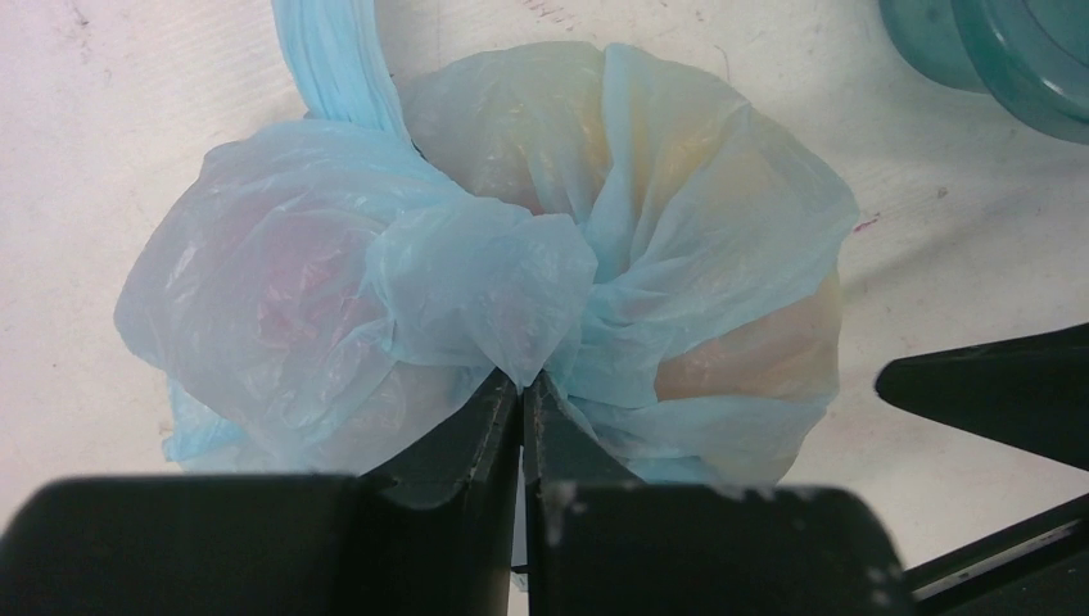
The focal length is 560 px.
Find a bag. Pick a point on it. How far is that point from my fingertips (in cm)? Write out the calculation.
Where the fingertips would meet: pixel (522, 378), depth ≈ 14.9 cm
Bag: pixel (670, 279), depth ≈ 17.3 cm
Forward = object depth − fingertip depth = 17.3 − 14.9 = 2.4 cm
Right of the fingertips ≈ 4.5 cm
Down from the fingertips ≈ -2.8 cm
Distance = √(forward² + right² + down²) = √(2.4² + 4.5² + (-2.8)²) = 5.8 cm
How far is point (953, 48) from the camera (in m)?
0.254
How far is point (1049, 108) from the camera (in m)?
0.186
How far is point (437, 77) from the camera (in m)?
0.242
